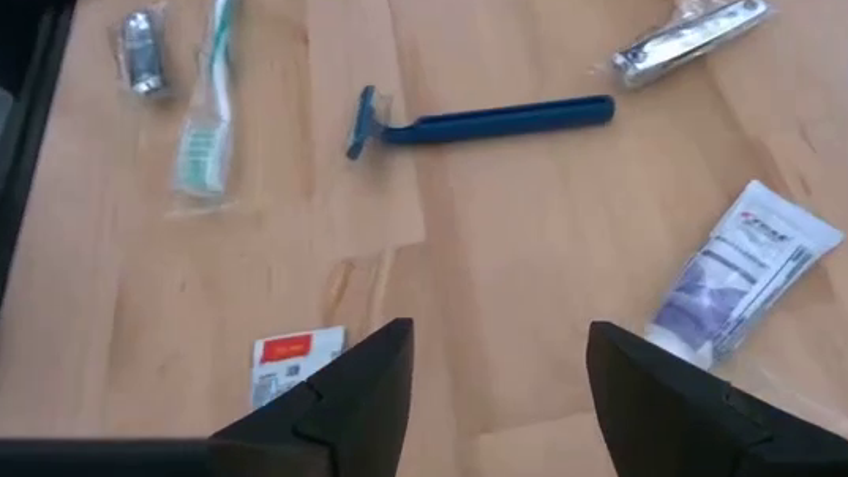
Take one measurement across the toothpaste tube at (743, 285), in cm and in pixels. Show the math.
Physical span ≈ 2.9 cm
Endpoints: (699, 251), (771, 307)
Apparent span = sqrt((771 - 699)^2 + (307 - 251)^2) = 91 px
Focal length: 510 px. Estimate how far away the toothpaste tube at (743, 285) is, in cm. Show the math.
Depth = focal length * physical span / apparent span = 510 * 2.9 / 91 = 16.3 cm
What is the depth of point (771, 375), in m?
0.17
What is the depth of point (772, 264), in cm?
17.3
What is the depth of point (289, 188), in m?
0.23
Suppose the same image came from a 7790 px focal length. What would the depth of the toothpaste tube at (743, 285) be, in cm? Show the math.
Depth = focal length * physical span / apparent span = 7790 * 2.9 / 91 = 248.3 cm
